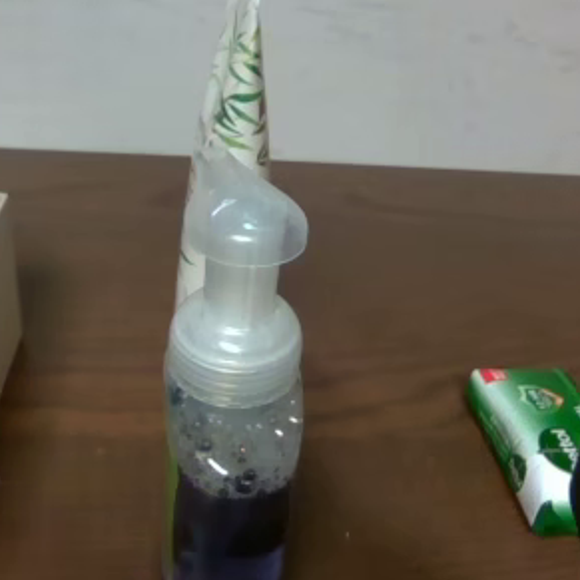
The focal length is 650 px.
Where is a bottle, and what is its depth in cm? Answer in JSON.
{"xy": [232, 359], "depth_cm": 18.4}
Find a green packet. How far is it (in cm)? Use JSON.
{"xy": [529, 407], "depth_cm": 32.0}
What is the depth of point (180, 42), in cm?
55.8
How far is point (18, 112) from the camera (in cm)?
58.0
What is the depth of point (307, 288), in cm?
44.5
